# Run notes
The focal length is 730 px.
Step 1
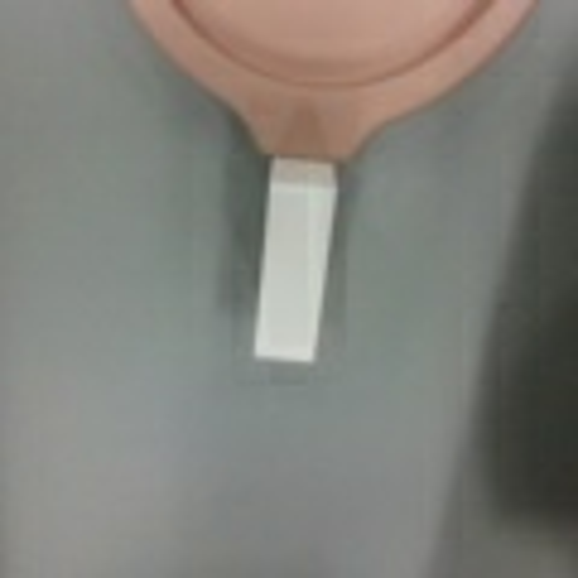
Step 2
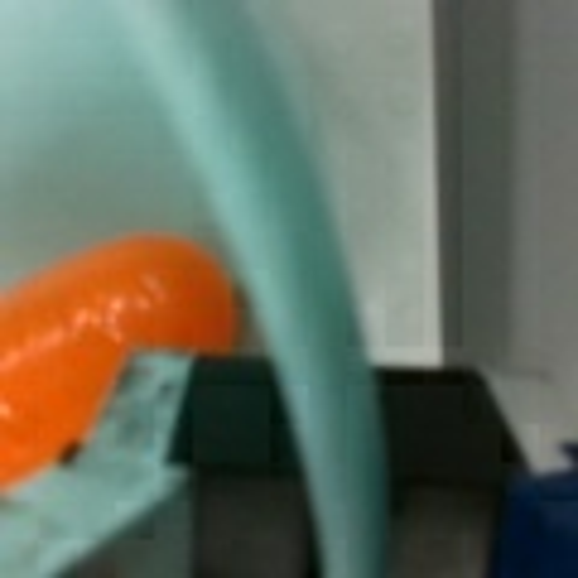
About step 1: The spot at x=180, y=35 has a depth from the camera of 21.2 centimetres.
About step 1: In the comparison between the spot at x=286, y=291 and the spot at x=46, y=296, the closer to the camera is the spot at x=286, y=291.
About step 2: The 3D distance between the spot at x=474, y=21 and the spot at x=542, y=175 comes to 2.5 centimetres.
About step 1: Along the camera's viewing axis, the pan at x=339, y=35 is 22.4 centimetres out.
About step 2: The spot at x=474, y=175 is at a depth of 11.3 centimetres.
